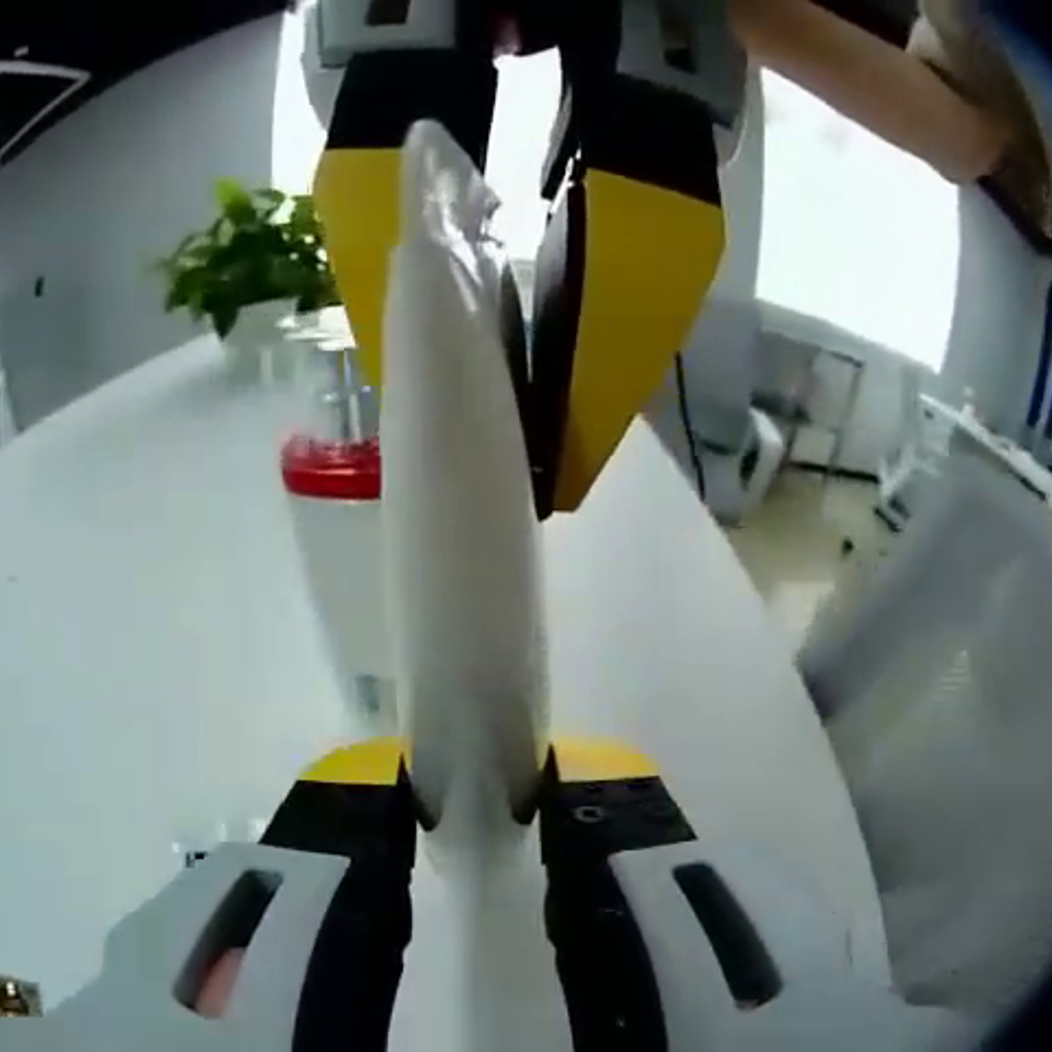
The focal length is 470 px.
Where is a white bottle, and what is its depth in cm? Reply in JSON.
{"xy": [338, 538], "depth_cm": 13.0}
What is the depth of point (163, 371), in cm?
89.7
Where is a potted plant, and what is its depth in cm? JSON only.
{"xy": [250, 253], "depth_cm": 63.0}
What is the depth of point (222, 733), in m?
0.190
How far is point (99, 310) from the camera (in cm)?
181.5
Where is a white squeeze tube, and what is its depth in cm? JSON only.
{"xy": [459, 505], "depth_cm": 5.2}
